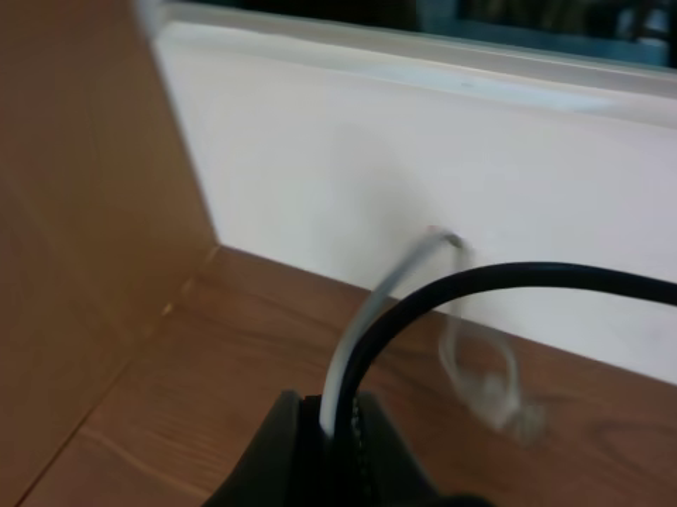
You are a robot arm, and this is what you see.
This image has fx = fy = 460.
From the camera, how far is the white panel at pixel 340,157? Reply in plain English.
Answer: I'd estimate 55.1 cm.
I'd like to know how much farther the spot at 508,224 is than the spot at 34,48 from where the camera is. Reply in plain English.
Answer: The gap is 12.1 cm.
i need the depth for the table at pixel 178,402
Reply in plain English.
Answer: Depth: 61.2 cm.
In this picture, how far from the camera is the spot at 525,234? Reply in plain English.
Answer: 52.6 cm or so.
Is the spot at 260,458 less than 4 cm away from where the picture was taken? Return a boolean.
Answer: false
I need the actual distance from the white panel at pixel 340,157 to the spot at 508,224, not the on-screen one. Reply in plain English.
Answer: approx 21.0 cm
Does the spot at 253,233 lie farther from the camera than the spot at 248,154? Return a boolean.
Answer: true
